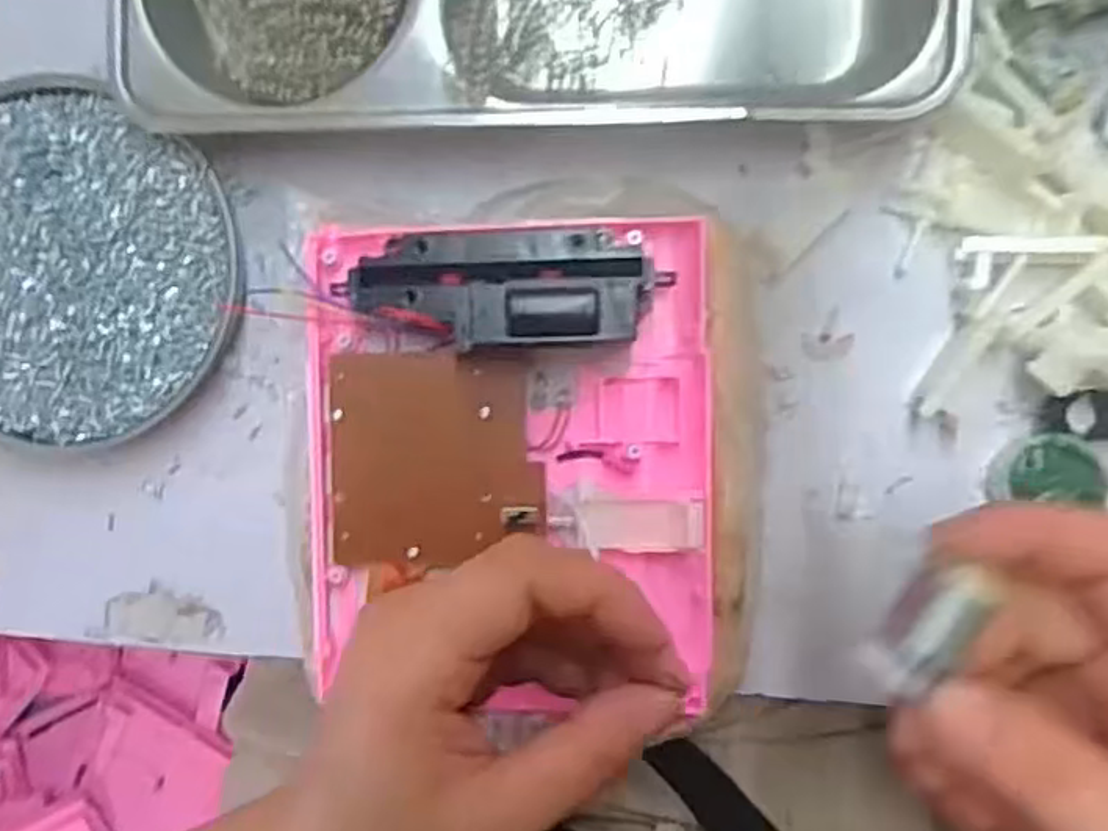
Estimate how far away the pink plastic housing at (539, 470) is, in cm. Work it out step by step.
Edge pixels: (695, 217), (695, 714)
Physical size ≈ 16.3 cm
Apparent size = 714 − 217 = 497 px
Focal length ≈ 950 px
Depth = focal length × physical size / apparent size = 950 × 16.3 / 497 = 31.2 cm
